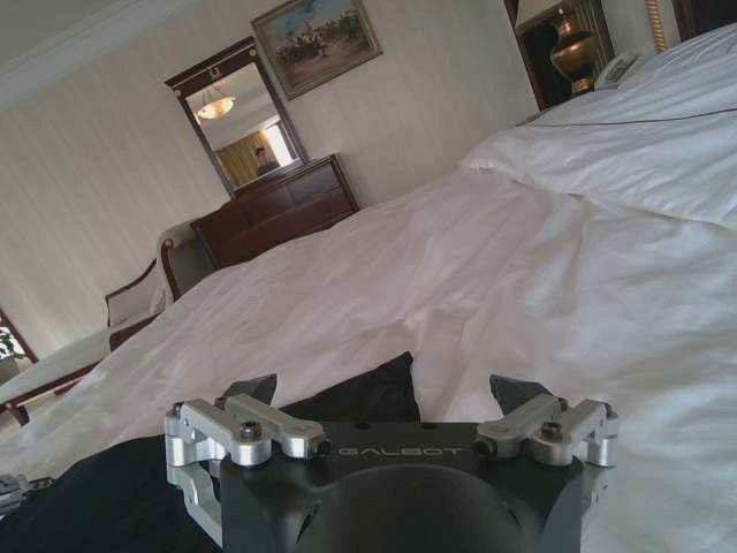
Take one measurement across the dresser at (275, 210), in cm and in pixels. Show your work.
Physical span ≈ 114.2 cm
Edges: (202, 240), (346, 182)
Span in pixels = √((346 − 202)² + (240 − 182)²) = 155 px
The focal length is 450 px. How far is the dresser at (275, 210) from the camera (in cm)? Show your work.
Distance = focal length × physical span / span in pixels = 450 × 114.2 / 155 = 331.5 cm
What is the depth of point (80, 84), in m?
3.438
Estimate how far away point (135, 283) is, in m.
3.801
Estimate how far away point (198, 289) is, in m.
1.577
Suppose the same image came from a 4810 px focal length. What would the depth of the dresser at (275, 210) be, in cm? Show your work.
Distance = focal length × physical span / span in pixels = 4810 × 114.2 / 155 = 3543.9 cm
